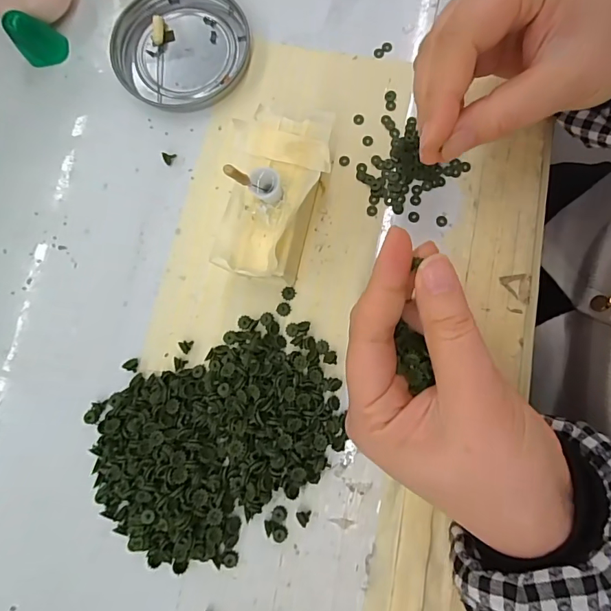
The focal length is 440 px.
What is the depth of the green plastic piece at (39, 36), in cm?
25.4
